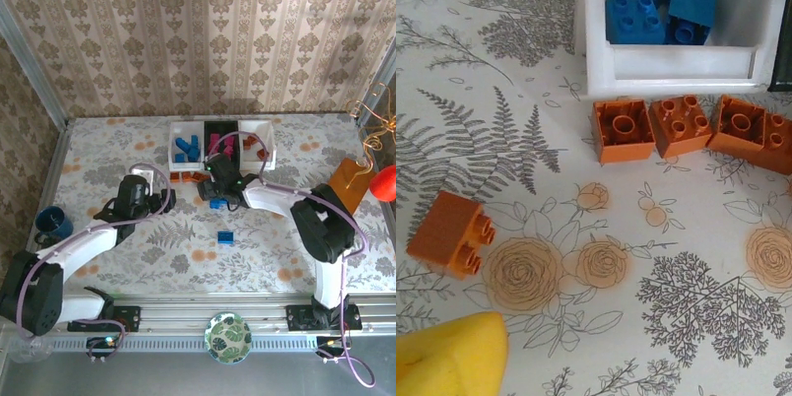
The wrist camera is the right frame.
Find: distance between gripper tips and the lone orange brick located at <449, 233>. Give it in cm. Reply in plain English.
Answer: Distance from the fingertips to the lone orange brick located at <449, 233>: 11.7 cm.
